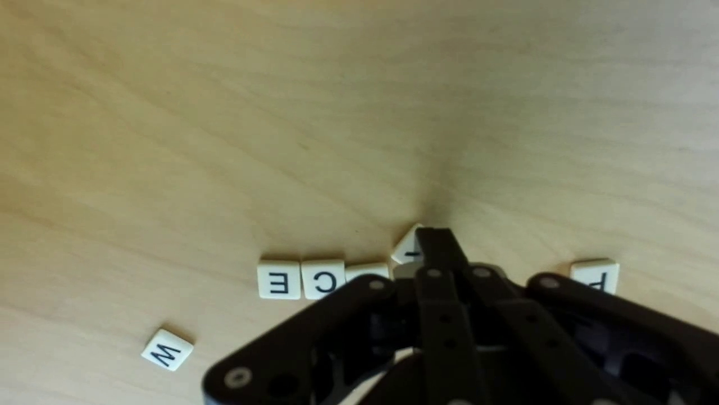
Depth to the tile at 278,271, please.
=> 17.8 centimeters
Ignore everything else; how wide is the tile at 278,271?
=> 1.8 centimeters
